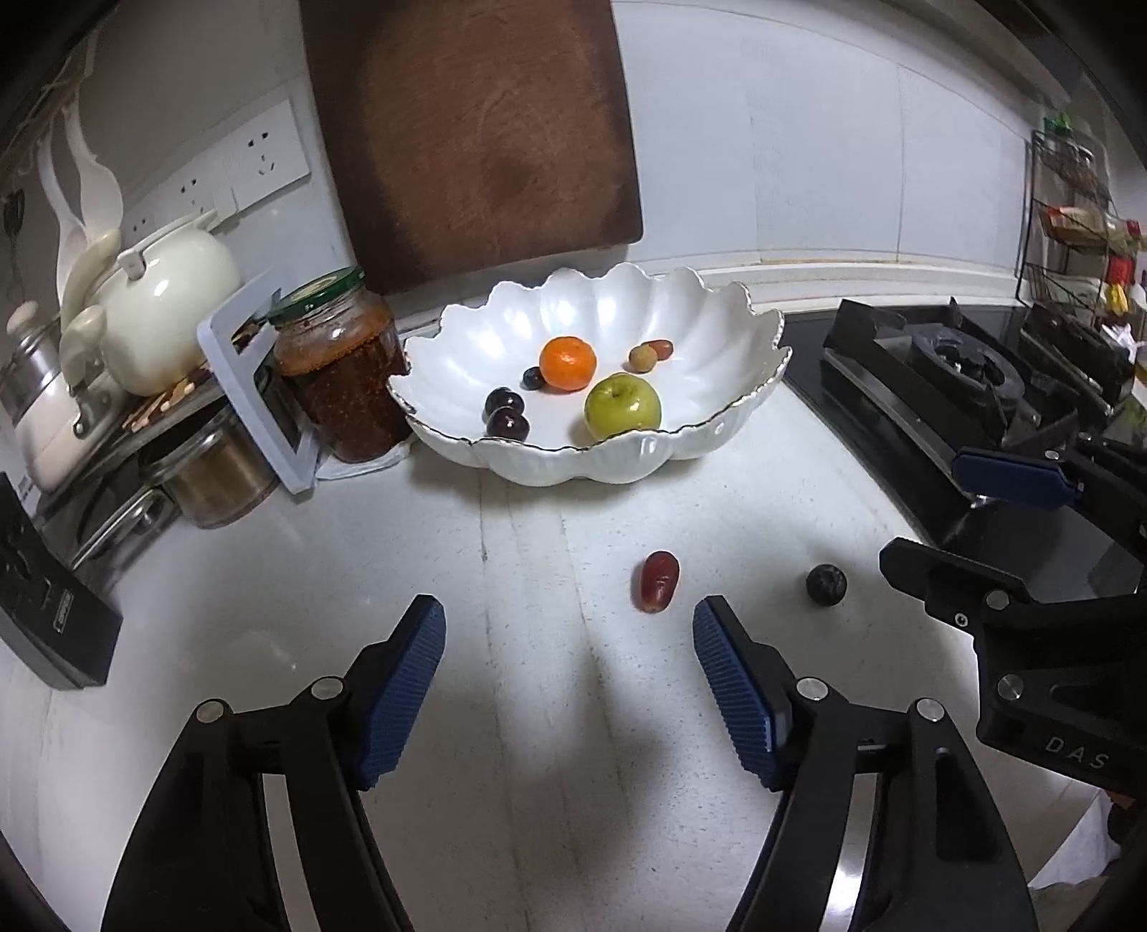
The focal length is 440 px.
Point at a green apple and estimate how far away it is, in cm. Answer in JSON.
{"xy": [621, 406], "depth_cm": 25.6}
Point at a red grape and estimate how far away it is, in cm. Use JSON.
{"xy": [655, 581], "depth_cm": 20.8}
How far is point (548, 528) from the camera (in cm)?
26.2
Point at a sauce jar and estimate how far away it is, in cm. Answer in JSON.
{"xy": [338, 364], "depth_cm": 27.3}
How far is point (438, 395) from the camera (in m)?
0.321
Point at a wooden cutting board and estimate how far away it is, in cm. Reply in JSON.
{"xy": [472, 134], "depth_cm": 28.0}
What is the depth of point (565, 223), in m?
0.350
